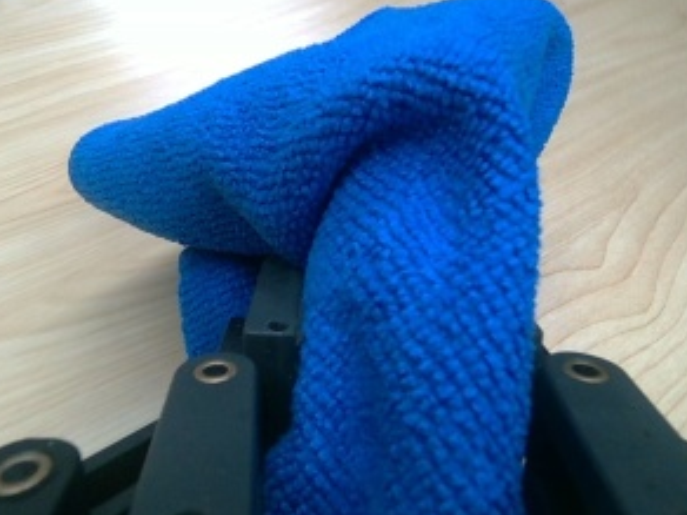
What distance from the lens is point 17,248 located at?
191mm

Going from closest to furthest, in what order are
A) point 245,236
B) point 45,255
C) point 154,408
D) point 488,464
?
1. point 488,464
2. point 245,236
3. point 154,408
4. point 45,255

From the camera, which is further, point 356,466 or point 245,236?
point 245,236

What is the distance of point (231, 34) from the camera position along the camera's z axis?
308 millimetres

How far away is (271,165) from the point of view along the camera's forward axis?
0.086 metres

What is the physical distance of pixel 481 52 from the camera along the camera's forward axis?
0.233ft

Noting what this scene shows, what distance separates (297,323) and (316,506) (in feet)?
0.089

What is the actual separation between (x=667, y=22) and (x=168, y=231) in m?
0.425

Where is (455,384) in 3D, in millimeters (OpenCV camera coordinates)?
(14, 16, 65)

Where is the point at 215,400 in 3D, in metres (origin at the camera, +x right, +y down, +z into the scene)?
(-0.017, 0.019, 0.066)

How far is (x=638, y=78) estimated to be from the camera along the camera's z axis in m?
0.332

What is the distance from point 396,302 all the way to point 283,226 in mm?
28

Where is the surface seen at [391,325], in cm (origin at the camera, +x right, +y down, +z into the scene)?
(0.6, 0.9, 6.9)

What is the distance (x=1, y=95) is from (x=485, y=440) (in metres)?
0.283

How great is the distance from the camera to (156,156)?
0.346 feet

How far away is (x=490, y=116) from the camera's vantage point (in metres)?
0.069

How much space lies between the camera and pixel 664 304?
8.47 inches

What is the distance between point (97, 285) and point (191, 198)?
10.4 cm

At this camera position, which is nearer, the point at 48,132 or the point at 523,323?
the point at 523,323

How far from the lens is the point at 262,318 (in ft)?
0.271

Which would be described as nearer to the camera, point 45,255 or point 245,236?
point 245,236

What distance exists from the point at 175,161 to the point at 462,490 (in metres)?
0.078

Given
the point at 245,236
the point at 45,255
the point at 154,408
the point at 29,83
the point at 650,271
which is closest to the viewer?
the point at 245,236
